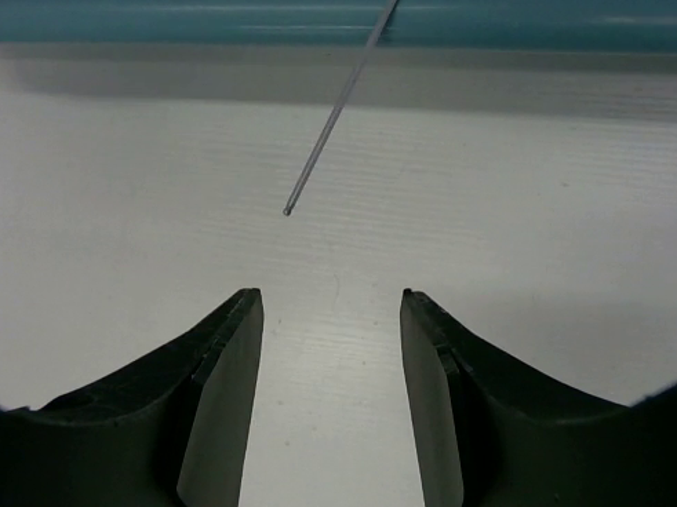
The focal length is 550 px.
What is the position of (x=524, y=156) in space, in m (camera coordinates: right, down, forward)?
(0.086, -0.045, 0.250)

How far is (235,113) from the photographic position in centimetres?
28.0

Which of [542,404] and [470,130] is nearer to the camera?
[542,404]

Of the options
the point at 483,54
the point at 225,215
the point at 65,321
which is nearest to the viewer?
the point at 483,54

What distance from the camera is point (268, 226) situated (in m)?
0.290

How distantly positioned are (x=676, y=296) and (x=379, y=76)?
16.9 centimetres

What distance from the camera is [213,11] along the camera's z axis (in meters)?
0.178

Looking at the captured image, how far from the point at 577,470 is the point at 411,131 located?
224 millimetres

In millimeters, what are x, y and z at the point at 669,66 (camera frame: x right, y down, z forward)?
(140, -79, 227)

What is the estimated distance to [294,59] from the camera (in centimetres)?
26.6

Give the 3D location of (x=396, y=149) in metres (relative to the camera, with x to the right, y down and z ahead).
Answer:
(0.028, -0.051, 0.264)

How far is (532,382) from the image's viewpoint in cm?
8.3

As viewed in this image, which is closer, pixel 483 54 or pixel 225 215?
pixel 483 54

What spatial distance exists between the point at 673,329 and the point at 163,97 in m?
0.278

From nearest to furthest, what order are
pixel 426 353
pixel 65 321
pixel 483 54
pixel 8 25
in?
pixel 426 353, pixel 8 25, pixel 483 54, pixel 65 321

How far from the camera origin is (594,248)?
0.824 feet

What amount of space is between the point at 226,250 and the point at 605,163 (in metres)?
0.194

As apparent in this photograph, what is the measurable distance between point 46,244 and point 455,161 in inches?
9.83

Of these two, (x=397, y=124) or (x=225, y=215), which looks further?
(x=225, y=215)

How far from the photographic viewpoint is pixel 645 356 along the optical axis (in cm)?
25.7

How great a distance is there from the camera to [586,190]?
0.246m

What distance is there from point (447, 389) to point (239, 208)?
0.219 metres

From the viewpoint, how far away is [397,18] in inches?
6.57
